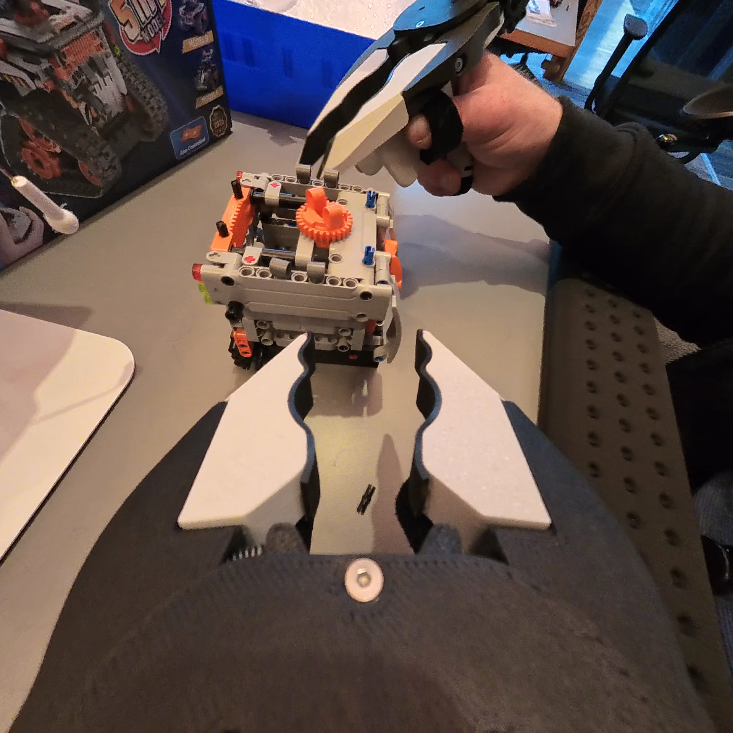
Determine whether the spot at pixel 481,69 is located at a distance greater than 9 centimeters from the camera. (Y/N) Y
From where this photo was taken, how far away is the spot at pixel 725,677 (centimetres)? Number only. 15.0
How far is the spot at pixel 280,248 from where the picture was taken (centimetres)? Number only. 18.9
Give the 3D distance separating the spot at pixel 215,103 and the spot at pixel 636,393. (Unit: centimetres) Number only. 49.7
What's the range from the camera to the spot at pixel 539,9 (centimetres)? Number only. 126.0
